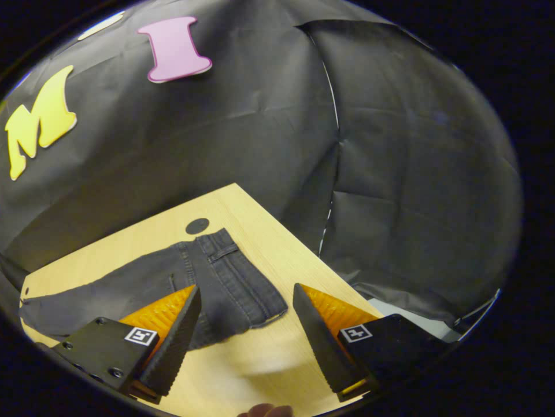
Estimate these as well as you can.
Q1. How far off is the worktop at 273,243 from whoever took this picture?
A1. 10.7 inches

Q2. For the spot at pixel 134,330 and the jeans at 221,284, which is farther from the camera?
A2. the jeans at 221,284

Q3. Is the spot at pixel 176,258 nearer to the point the photo was taken from than the spot at pixel 300,291?
A3. no

Q4. How far is the spot at pixel 328,264 from where the picture was taken?
A4. 35.3 inches

Q5. Which one is farther, camera-wise: the spot at pixel 394,142 or the spot at pixel 116,171?
A5. the spot at pixel 394,142

Q6. If you stretched a string from the jeans at 221,284 straight to the worktop at 273,243, how long would it be?
A6. 4.0 inches

